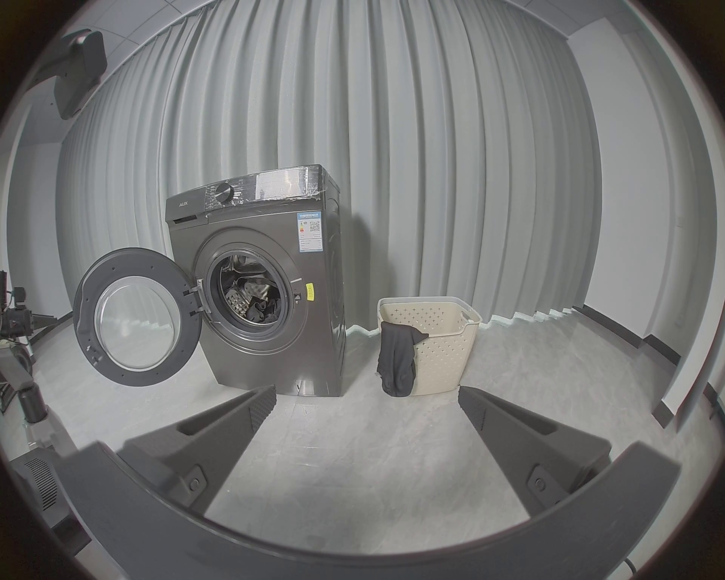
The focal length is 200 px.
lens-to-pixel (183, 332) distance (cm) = 53
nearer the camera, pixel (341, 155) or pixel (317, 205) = pixel (317, 205)
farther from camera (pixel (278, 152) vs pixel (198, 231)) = pixel (278, 152)
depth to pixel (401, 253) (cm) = 111
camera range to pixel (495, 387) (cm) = 73
